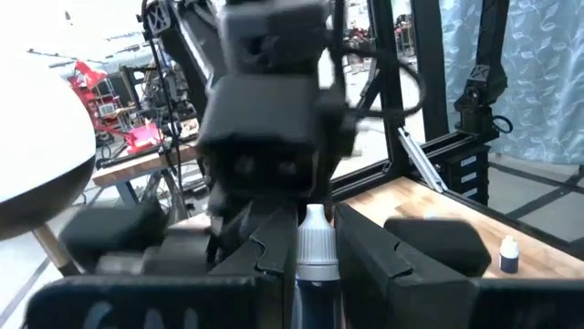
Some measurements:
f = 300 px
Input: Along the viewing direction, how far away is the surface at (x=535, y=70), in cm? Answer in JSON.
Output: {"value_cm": 159.6}
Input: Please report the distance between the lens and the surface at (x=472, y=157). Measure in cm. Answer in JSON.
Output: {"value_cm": 71.8}
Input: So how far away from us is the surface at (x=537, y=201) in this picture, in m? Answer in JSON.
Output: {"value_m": 1.529}
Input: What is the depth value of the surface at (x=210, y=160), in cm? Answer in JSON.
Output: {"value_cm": 13.5}
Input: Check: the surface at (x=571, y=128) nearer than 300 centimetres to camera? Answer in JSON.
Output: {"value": true}
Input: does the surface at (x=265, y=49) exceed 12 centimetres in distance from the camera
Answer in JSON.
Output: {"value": true}
